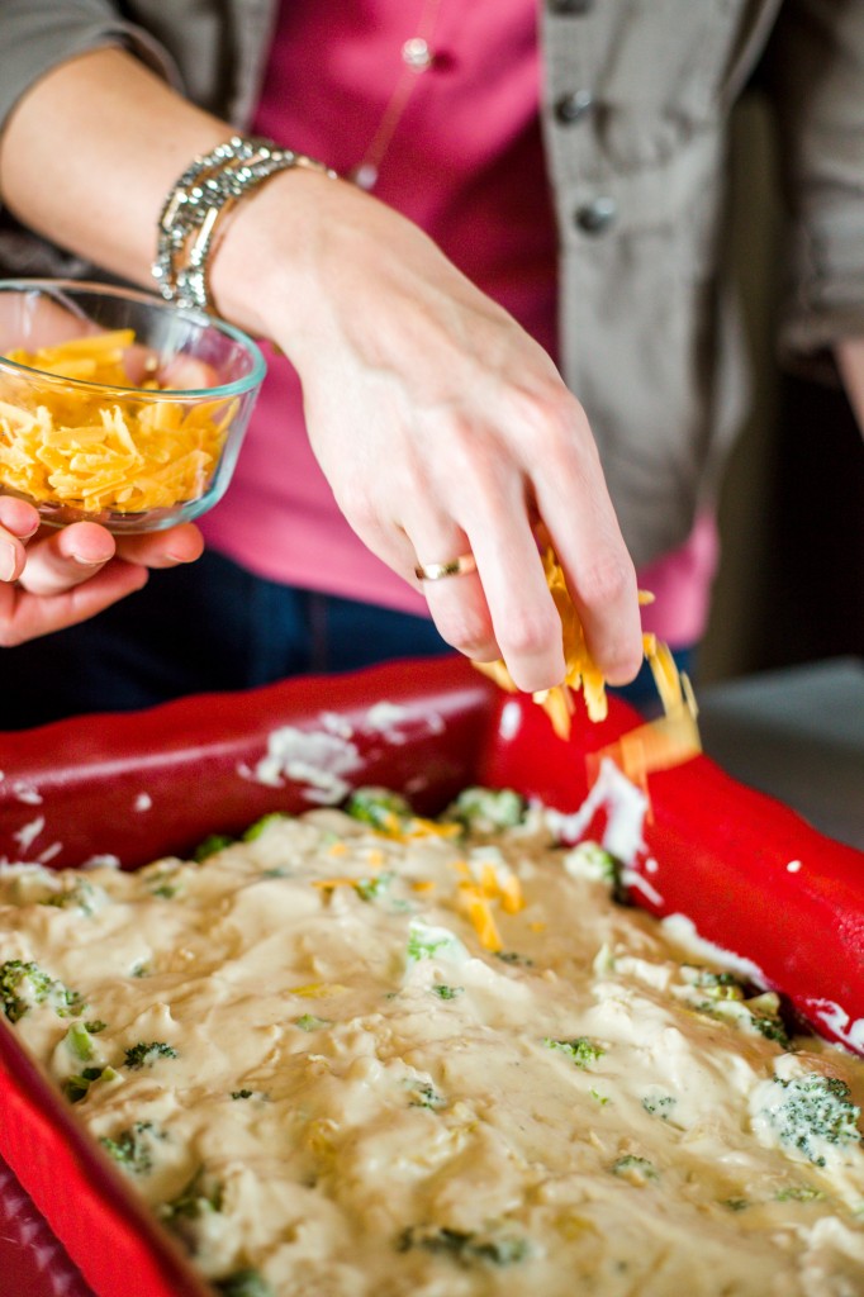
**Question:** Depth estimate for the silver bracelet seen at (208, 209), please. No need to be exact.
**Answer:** Maybe 61 cm.

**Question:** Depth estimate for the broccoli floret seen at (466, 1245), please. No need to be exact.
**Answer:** Maybe 52 cm.

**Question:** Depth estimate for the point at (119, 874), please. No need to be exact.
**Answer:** Maybe 67 cm.

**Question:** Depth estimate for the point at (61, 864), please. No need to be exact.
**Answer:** Maybe 67 cm.

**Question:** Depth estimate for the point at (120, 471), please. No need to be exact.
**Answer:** Maybe 58 cm.

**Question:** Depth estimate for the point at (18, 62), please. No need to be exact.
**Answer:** Maybe 66 cm.

